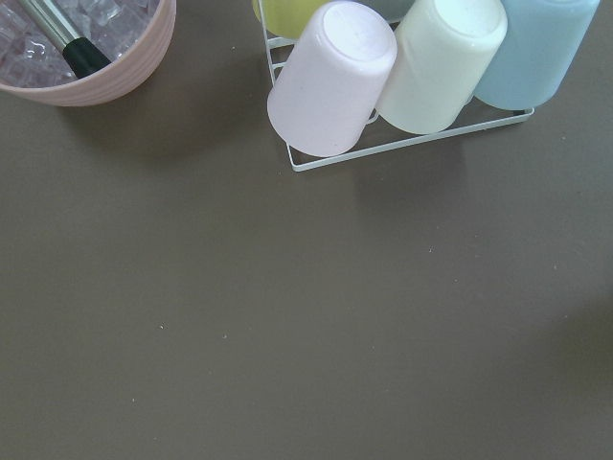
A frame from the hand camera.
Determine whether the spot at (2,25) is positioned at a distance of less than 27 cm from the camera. no
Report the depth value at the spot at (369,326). Somewhere near 39.0 cm.
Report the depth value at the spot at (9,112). I'd estimate 43.8 cm.
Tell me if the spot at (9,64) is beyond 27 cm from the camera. yes
